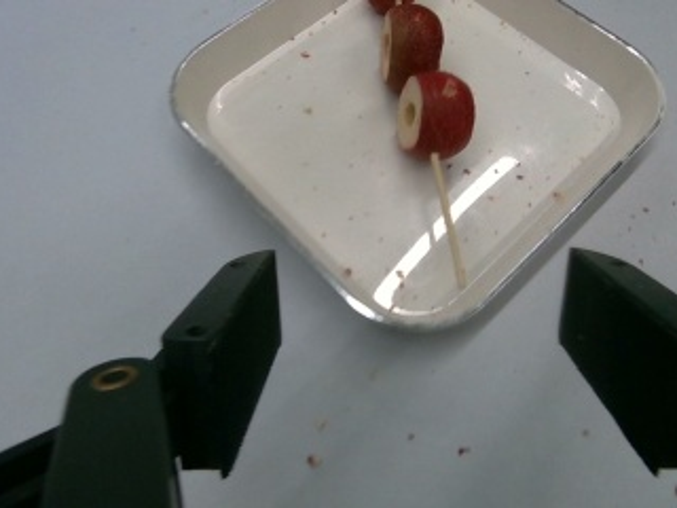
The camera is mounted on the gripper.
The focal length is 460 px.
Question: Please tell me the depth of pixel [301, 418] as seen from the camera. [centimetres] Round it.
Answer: about 15 centimetres

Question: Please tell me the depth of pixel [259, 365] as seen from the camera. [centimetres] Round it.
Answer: about 9 centimetres

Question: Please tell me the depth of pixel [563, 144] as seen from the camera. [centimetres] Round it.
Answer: about 18 centimetres

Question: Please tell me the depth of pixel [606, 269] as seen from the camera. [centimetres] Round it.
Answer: about 8 centimetres

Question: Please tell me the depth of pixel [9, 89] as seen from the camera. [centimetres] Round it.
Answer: about 21 centimetres

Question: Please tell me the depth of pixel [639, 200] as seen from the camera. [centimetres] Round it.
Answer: about 17 centimetres

